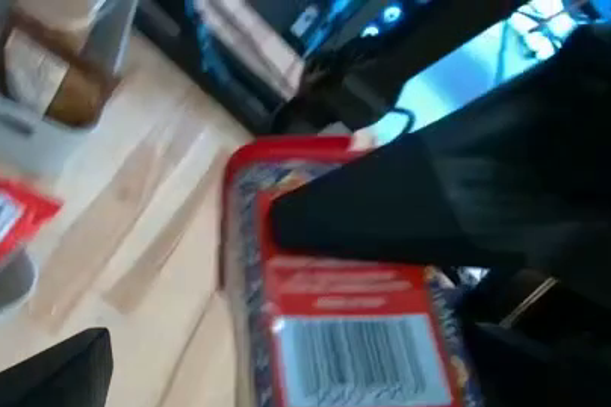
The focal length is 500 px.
The camera depth at the tin located at 356,363 is 9.0 cm.
With respect to the gripper tips, the lateral displacement of the tin located at 356,363 is 0.8 cm to the right.
